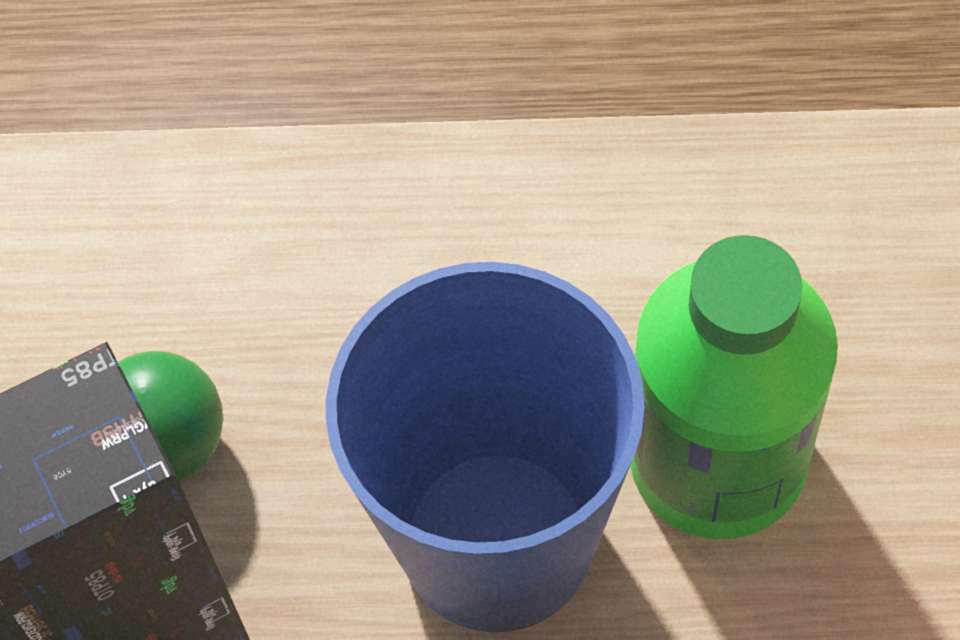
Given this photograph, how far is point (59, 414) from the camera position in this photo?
498 mm

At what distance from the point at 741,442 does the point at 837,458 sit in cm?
9.1

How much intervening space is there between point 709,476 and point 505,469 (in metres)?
0.080

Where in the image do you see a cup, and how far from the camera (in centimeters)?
[487, 435], 65.7 centimeters

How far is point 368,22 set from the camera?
162.8cm

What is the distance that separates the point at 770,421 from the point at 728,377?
1.9 cm

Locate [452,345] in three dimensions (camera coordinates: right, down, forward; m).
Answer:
(-0.008, 0.007, 0.611)

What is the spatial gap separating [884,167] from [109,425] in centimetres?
32.4

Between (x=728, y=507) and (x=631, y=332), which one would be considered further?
(x=631, y=332)

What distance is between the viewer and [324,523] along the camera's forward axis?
665mm

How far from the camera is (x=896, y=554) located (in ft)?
2.142

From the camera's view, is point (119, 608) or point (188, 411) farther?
point (188, 411)

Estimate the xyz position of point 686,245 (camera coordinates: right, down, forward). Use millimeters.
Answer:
(70, -25, 704)

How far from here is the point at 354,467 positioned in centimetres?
57.2

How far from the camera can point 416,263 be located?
27.77 inches

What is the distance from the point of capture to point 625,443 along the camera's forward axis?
22.30 inches

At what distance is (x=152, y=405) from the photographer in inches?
25.17
